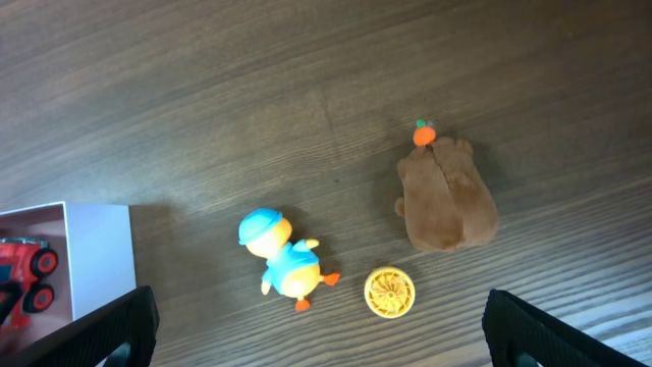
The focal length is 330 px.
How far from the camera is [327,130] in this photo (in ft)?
1.285

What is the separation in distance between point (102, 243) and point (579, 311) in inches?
19.86

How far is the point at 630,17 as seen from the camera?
14.56 inches

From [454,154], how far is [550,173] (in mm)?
137

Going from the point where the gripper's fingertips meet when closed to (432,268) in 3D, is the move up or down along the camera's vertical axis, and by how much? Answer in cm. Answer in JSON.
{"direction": "down", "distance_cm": 5.9}

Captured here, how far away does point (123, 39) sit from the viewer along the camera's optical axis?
0.437 m

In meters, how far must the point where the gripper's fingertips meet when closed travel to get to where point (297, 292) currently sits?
0.250

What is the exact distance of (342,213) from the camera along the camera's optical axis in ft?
1.240

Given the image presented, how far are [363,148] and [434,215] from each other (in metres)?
0.127

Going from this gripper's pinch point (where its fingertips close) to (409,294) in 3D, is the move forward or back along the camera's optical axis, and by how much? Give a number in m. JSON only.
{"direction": "forward", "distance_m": 0.244}

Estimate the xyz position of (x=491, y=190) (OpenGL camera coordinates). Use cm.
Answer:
(18.6, -0.8, -36.3)

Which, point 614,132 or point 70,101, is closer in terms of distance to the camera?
point 614,132

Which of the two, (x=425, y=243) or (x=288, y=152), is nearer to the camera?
(x=425, y=243)

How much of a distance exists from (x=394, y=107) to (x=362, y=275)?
0.196 m

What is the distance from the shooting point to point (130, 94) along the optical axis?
426 mm

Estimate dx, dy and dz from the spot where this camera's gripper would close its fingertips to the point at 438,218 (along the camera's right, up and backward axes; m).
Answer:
(0.102, 0.003, -0.195)

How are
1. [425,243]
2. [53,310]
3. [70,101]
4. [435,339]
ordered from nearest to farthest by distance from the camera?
[425,243] < [435,339] < [53,310] < [70,101]

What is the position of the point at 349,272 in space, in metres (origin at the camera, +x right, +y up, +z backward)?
(0.030, -0.101, -0.369)

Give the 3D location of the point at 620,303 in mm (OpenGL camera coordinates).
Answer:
(305, -124, -336)

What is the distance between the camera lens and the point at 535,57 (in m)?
0.376

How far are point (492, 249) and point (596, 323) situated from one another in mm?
123

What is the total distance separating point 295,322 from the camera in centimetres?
36.9

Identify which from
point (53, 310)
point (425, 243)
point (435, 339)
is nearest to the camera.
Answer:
point (425, 243)

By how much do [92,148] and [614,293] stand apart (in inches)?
24.60

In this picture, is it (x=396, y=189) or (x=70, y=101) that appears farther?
(x=70, y=101)

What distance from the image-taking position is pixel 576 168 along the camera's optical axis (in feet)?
1.169

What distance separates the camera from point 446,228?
0.289m
